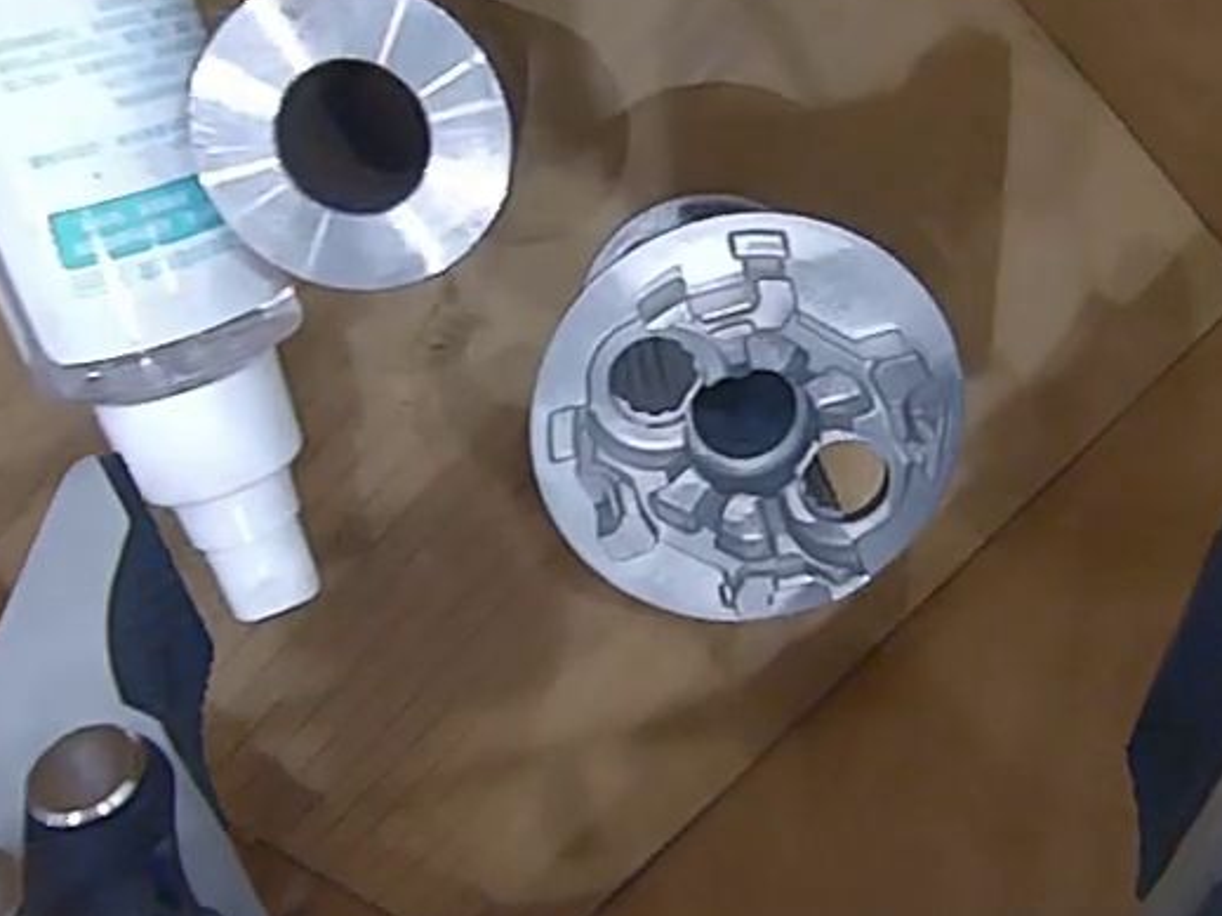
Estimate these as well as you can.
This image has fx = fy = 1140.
If the short metal cylinder at (347,121) rolls and bumps the round metal hub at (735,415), does the round metal hub get pushed right or left as the camera sees it?
A. right
B. left

A

If a pointer moved straight across the picture from left to right, would it pass the short metal cylinder at (347,121) before the round metal hub?
A. yes
B. no

A

Cropping away the lower part of the picture bit by bit, which of the round metal hub or the short metal cylinder at (347,121) is the last to remain?
A. the round metal hub
B. the short metal cylinder

B

